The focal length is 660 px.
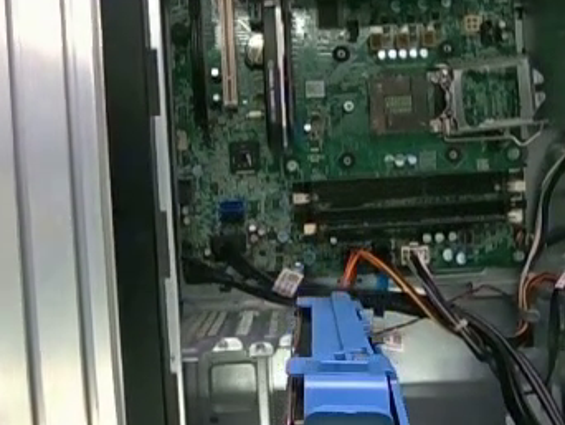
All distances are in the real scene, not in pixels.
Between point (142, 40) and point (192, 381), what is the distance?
264 mm

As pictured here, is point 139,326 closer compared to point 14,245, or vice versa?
point 139,326

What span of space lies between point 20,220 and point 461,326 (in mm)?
319

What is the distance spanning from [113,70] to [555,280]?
30.8 centimetres

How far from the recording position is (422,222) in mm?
454

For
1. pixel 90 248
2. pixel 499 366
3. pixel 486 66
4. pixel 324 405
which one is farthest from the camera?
pixel 90 248

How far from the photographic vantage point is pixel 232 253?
413mm

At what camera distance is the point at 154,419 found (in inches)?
12.04

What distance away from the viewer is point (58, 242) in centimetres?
48.2

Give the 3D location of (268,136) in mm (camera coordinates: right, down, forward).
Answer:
(-8, -46, 399)

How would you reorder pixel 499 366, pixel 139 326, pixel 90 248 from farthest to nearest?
pixel 90 248 → pixel 499 366 → pixel 139 326

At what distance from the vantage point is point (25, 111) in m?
0.483

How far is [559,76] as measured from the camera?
0.410 m

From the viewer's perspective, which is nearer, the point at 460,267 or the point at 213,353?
the point at 213,353

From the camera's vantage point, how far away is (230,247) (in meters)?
0.432

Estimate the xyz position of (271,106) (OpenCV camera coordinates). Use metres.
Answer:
(-0.006, -0.063, 0.393)

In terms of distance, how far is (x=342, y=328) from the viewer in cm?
17.5

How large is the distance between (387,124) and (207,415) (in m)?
0.246

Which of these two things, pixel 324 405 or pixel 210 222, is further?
pixel 210 222

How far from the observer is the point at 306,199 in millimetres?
446

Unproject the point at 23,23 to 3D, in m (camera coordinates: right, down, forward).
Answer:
(-0.189, -0.138, 0.483)

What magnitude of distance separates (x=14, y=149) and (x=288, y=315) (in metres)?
0.238

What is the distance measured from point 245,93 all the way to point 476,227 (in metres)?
0.188
